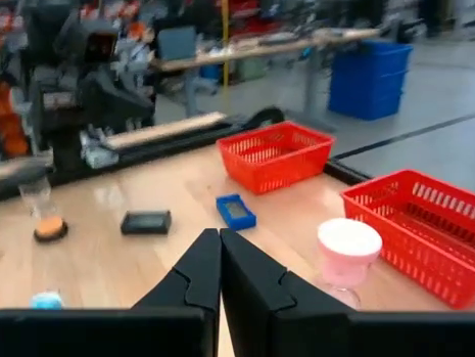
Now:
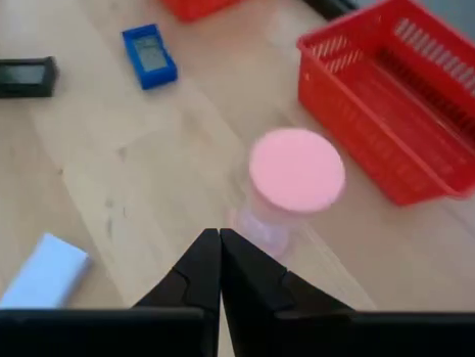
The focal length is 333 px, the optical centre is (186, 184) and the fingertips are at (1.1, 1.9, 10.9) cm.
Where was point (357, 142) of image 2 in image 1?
[402, 257]
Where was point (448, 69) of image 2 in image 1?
[460, 210]
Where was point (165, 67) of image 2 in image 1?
[247, 216]
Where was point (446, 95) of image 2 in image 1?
[465, 228]
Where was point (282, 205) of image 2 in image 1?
[341, 252]
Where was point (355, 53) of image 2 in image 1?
[387, 207]
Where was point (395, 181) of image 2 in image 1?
[442, 282]
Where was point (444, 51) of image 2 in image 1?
[451, 199]
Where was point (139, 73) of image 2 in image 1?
[228, 221]
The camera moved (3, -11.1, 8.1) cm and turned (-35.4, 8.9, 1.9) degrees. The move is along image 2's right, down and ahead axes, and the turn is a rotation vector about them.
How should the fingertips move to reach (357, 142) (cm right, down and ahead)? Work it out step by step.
Match in image 1: (402, 257)
Lens distortion: small
Without the rotation = (402, 257) rotated by (35.4, -8.9, -1.9) degrees = (344, 38)
Parallax in y = 38 - 142 = -104 px
Pixels from centre = 38 - 184 = -146 px
Depth = (focal length × move down - pixels from centre × move ahead) / parallax = (333 × (-11.1) - (-146) × 8.1) / (-104) = (-3696.3 - (-1182.6)) / (-104) = -2513.7 / (-104) = 24.2 cm
Right of the camera = (x - centre x) × depth / focal length = (357 - 186) × 24.2 / 333 = 12.4 cm
Down from the camera = (y - centre y) × depth / focal length = (142 - 184) × 24.2 / 333 = -3.1 cm
Offset = (right, down, depth) - fingertips = (12.4, -3.1, 24.2) - (1.1, 1.9, 10.9) = (11.3, -5.0, 13.3) cm
Between the fingers? no
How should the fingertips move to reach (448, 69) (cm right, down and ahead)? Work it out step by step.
Match in image 1: (460, 210)
Lens distortion: small
Without the rotation = (460, 210) rotated by (35.4, -8.9, -1.9) degrees = (414, -15)
Parallax in y = -15 - 69 = -84 px
Pixels from centre = -15 - 184 = -199 px
Depth = (focal length × move down - pixels from centre × move ahead) / parallax = (333 × (-11.1) - (-199) × 8.1) / (-84) = (-3696.3 - (-1611.9)) / (-84) = -2084.4 / (-84) = 24.8 cm
Right of the camera ≈ 19.8 cm
Down from the camera ≈ -8.7 cm
Offset = (right, down, depth) - fingertips = (19.8, -8.7, 24.8) - (1.1, 1.9, 10.9) = (18.7, -10.6, 13.9) cm
Between the fingers? no
